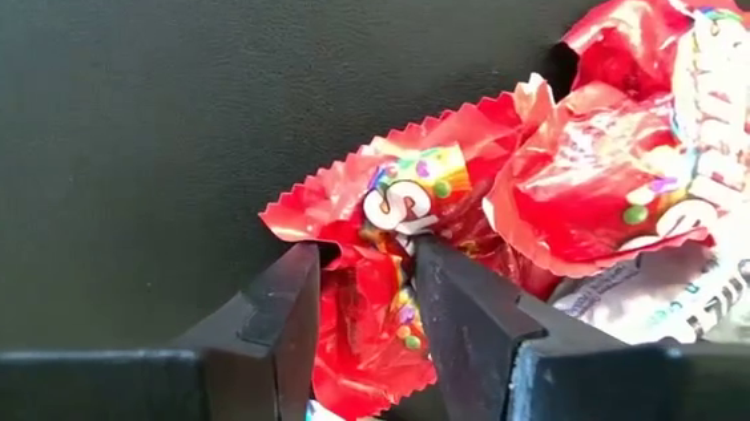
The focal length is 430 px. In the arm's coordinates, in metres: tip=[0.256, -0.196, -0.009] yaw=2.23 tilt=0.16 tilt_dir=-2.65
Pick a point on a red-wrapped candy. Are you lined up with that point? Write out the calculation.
Red-wrapped candy: at (365, 291)
Where the gripper would land: (374, 254)
Offset right in the picture ≈ -0.004 m
Offset up in the picture ≈ -0.004 m
Picture right, in the arm's axes = (cos(yaw), sin(yaw)) = (cos(2.23), sin(2.23)) = (-0.612, 0.790)
Picture up, in the arm's axes = (-sin(yaw), cos(yaw)) = (-0.790, -0.612)
Move = offset right × picture right + offset up × picture up = -0.004 × (-0.612, 0.790) + (-0.004) × (-0.790, -0.612) = (0.006, -0.001) m
Target = tip + move = (0.256, -0.196) + (0.006, -0.001) = (0.262, -0.197) m
Length of the move = √(0.006² + (-0.001)²) = 0.006 m
Lined up (within 0.02 m)? 0.006 < 0.02, so yes
